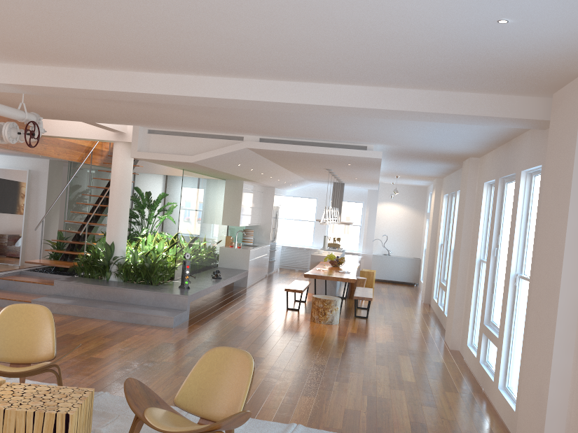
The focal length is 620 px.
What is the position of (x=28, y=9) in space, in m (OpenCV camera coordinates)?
(-1.54, -1.23, 3.70)

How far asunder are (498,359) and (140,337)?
13.8 ft

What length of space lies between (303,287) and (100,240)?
140 inches

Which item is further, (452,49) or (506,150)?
(506,150)

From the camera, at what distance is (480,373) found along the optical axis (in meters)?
6.97

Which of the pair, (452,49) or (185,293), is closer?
(452,49)

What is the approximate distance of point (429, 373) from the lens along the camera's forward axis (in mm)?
7234

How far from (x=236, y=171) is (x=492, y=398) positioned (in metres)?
5.81

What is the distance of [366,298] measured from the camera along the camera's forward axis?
414 inches

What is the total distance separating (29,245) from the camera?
1345 centimetres

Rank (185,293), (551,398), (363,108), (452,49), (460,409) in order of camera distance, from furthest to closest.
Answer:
(185,293) > (460,409) > (363,108) > (551,398) > (452,49)

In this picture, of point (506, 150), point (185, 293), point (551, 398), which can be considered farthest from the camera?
point (185, 293)

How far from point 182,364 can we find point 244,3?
4379 mm

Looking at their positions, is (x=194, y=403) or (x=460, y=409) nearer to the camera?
(x=194, y=403)

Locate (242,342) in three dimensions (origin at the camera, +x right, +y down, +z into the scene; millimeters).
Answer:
(-593, 1618, 7924)

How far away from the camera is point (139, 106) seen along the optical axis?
6674 millimetres

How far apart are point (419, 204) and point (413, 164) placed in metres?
6.81

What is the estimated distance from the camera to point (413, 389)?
6.45 metres

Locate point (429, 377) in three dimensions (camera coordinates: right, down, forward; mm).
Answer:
(1602, 1834, 7040)

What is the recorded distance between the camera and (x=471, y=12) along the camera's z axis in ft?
10.1

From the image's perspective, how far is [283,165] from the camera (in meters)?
11.1

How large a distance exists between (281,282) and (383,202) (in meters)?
4.29

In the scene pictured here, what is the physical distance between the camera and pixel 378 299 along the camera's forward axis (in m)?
13.3
